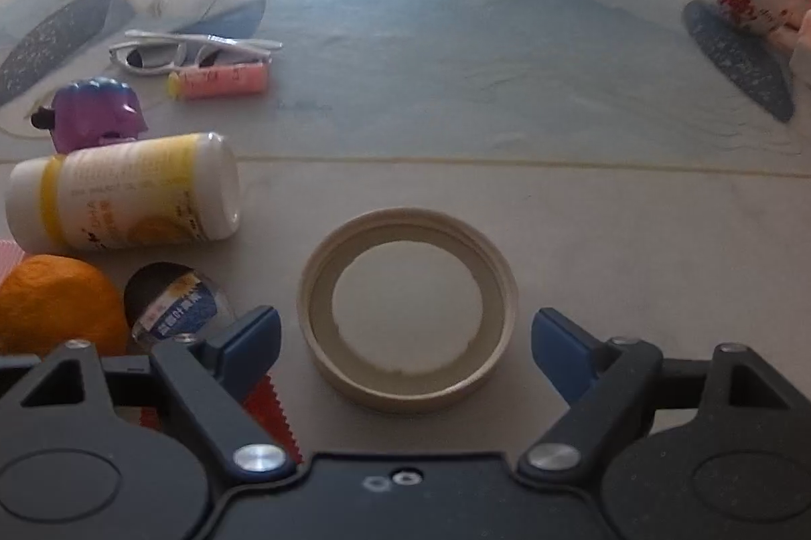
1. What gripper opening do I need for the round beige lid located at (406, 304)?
Approximately 72 mm.
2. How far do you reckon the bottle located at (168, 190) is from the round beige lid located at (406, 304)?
It's about 99 mm.
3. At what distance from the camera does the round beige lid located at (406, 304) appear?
It's roughly 165 mm from the lens.
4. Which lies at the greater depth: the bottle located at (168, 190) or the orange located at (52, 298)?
The bottle is further.
